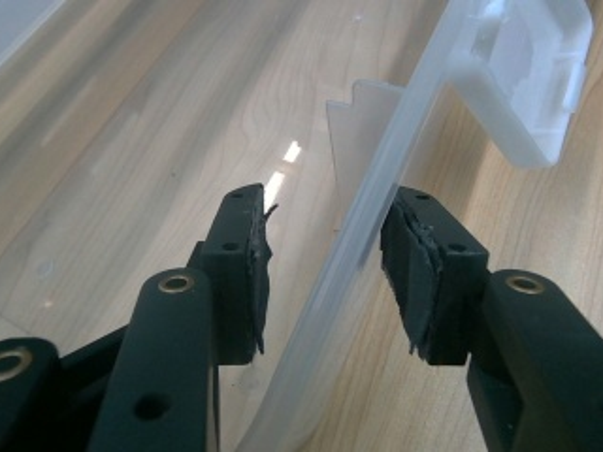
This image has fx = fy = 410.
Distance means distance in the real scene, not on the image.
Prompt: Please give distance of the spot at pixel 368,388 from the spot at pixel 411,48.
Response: 181 millimetres

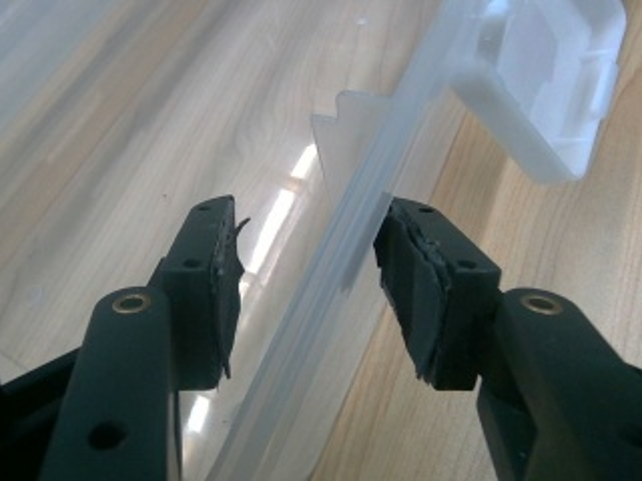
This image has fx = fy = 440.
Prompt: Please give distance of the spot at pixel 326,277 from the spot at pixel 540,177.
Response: 72 millimetres

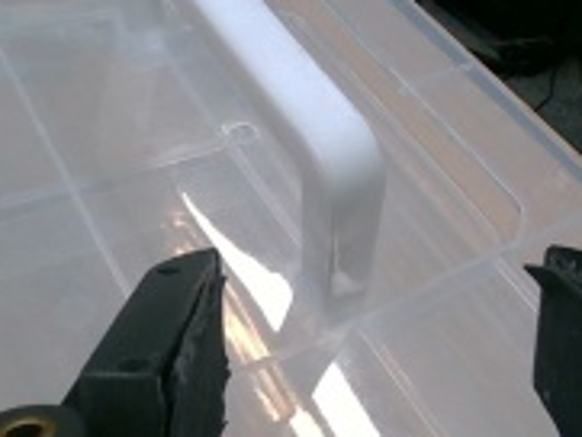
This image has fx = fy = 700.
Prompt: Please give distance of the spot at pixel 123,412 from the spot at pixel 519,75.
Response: 1746 millimetres

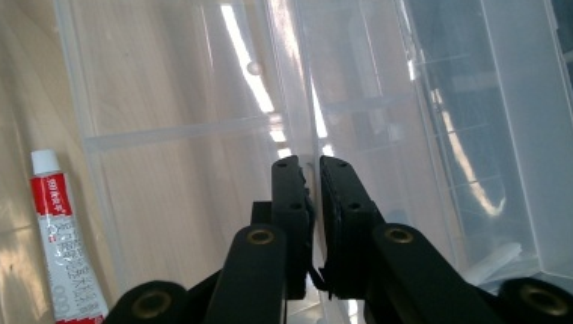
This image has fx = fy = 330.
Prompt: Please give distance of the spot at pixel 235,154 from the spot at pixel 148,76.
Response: 96 millimetres

